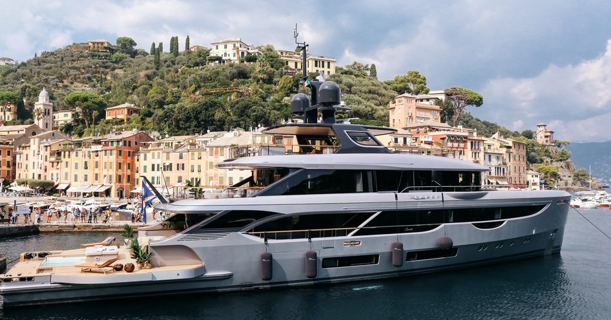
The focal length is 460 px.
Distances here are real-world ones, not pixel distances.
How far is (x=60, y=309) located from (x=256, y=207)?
665 cm

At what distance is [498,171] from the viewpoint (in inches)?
2628

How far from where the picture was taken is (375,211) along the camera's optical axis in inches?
655

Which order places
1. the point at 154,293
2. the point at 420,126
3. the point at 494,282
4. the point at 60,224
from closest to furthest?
1. the point at 154,293
2. the point at 494,282
3. the point at 60,224
4. the point at 420,126

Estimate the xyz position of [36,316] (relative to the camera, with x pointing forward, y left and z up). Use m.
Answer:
(13.65, 7.94, -4.61)

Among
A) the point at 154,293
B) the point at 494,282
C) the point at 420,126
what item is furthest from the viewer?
the point at 420,126

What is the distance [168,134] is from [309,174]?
208 ft

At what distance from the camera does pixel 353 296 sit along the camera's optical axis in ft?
51.7

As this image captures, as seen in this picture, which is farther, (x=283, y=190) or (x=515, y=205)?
(x=515, y=205)

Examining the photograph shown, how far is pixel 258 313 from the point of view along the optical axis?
1423 centimetres

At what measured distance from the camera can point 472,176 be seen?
1920cm

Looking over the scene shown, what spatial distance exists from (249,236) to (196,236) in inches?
67.9

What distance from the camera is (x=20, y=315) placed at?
45.0ft

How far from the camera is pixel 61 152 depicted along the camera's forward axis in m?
64.9

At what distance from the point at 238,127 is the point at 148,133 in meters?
15.5

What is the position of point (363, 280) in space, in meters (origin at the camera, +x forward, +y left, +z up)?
(16.86, -2.13, -4.40)

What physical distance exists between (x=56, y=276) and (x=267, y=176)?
7.59 meters

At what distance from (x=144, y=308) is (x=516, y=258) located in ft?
50.3

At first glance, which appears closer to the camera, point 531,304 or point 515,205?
point 531,304

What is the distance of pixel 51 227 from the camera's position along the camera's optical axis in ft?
116

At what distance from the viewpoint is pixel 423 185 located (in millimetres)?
18188

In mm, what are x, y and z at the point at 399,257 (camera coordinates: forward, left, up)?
(16625, -3378, -3506)
